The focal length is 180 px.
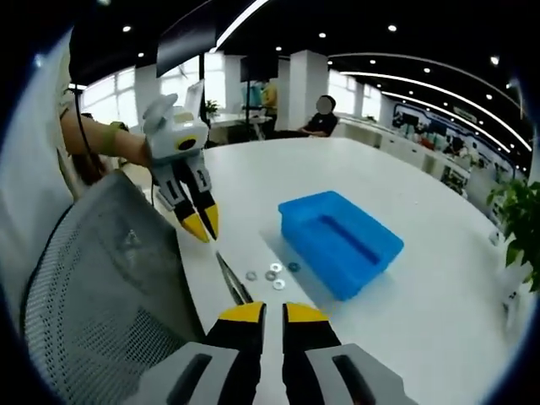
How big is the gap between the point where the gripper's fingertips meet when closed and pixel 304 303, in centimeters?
8.9

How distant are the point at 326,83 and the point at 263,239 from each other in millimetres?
4461

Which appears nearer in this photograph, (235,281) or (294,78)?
(235,281)

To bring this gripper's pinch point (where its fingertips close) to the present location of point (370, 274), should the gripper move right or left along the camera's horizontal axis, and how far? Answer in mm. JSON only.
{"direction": "right", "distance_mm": 102}

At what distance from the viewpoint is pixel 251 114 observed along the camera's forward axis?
6.751 feet

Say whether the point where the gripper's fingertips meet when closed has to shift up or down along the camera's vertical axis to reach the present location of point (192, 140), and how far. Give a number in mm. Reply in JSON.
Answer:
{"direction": "up", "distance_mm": 151}

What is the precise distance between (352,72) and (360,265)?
6.031 m

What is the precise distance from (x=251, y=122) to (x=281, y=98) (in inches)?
106.87

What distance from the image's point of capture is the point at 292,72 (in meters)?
3.128

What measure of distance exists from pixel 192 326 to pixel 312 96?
426.0 cm

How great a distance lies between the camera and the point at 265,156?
0.634 m

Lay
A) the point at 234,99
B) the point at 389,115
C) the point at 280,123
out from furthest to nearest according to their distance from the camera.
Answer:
the point at 389,115
the point at 280,123
the point at 234,99

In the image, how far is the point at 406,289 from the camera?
0.196m

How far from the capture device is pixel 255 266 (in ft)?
0.788

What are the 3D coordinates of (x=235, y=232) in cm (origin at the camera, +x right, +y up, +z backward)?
(-6.2, -2.7, -29.6)

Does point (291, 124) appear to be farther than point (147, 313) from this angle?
Yes

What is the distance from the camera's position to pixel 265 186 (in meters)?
0.438

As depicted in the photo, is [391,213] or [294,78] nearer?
[391,213]

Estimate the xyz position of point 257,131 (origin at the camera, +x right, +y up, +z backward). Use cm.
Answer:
(-19.5, 113.3, -218.0)

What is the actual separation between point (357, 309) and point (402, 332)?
7.8cm

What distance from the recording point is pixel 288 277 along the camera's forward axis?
0.227m

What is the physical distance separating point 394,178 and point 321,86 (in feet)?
12.764

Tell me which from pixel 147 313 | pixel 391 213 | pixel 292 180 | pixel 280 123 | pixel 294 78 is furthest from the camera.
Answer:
pixel 280 123

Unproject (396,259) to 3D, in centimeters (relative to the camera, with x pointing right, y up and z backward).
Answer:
(21.4, -7.4, -24.6)

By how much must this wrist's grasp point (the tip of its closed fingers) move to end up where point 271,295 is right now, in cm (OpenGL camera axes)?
(-0.5, -3.5, -7.7)

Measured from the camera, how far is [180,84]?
2.791 meters

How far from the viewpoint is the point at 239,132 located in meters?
2.500
